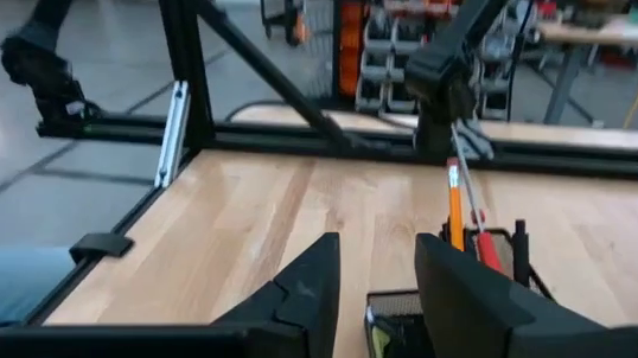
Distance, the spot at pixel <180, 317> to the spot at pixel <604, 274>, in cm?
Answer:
About 41.3 centimeters.
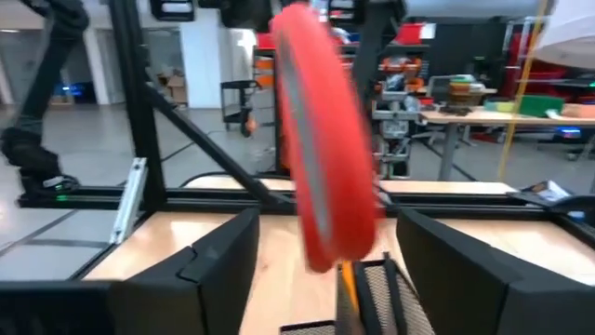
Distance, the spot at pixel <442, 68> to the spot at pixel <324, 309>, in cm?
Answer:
About 417.4 centimeters.
